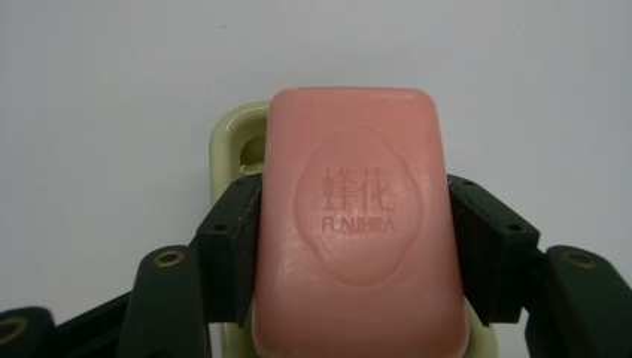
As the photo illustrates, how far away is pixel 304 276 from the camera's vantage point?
6.8 centimetres

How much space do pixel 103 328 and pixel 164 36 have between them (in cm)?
18.8

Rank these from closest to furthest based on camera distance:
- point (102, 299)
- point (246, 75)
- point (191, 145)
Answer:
point (102, 299) → point (191, 145) → point (246, 75)

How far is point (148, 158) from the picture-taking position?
16.2 cm

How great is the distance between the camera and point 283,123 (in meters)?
0.081

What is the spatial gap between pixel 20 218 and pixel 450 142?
0.690 feet

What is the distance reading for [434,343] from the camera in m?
0.066

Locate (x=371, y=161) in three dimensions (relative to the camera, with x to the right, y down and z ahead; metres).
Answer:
(0.013, -0.004, 0.076)

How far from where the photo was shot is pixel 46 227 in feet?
0.479

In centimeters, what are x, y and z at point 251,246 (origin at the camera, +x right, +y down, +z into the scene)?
(-1.5, 1.6, 7.5)

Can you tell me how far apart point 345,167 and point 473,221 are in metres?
0.032

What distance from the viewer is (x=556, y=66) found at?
0.628ft

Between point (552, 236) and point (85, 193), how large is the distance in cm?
21.9

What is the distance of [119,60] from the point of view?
19.0 centimetres

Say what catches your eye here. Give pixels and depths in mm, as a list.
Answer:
- pink soap bar [358, 224]: 71 mm
- pale green soap dish [239, 137]: 136 mm

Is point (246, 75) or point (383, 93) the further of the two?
point (246, 75)

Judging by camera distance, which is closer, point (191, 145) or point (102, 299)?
point (102, 299)

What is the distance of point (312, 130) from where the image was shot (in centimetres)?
8.0
